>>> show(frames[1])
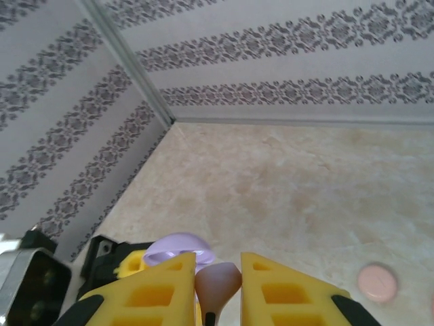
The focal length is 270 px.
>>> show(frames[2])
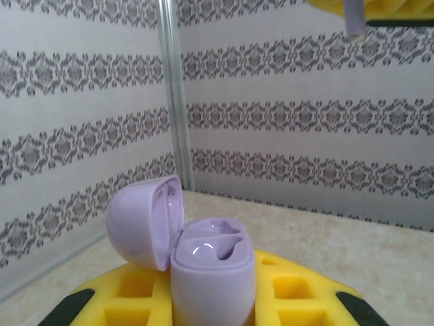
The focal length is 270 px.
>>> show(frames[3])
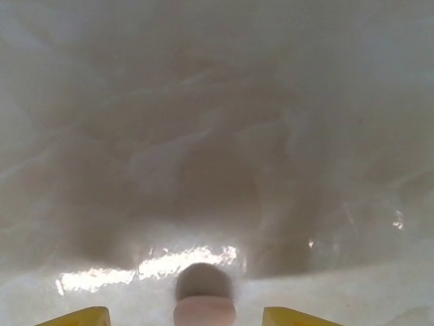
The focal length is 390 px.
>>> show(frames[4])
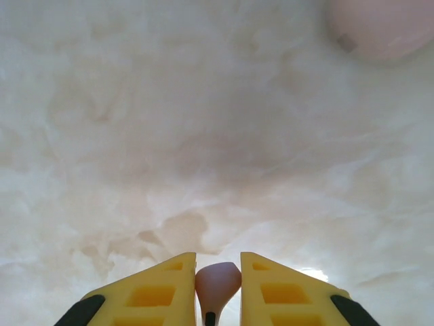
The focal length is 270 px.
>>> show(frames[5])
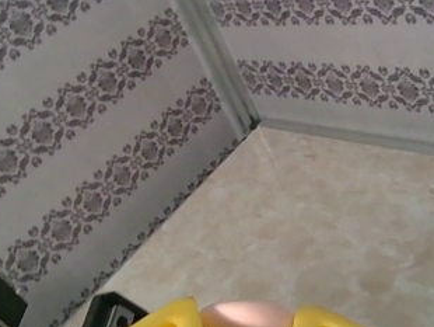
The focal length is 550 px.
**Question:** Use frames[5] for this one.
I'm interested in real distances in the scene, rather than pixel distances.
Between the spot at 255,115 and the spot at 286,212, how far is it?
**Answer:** 29.1 cm

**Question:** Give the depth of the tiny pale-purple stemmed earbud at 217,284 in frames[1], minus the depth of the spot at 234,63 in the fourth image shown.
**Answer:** -4.7 cm

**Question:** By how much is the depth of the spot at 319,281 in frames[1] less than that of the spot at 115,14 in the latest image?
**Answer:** 72.8 cm

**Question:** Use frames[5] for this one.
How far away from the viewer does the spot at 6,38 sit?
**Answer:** 70.6 cm

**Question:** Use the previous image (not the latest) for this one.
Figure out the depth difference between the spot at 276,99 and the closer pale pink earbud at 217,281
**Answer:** 4.8 cm

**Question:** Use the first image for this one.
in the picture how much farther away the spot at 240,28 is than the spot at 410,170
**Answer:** 9.3 cm

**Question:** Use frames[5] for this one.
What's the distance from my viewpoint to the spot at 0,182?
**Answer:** 73.7 cm

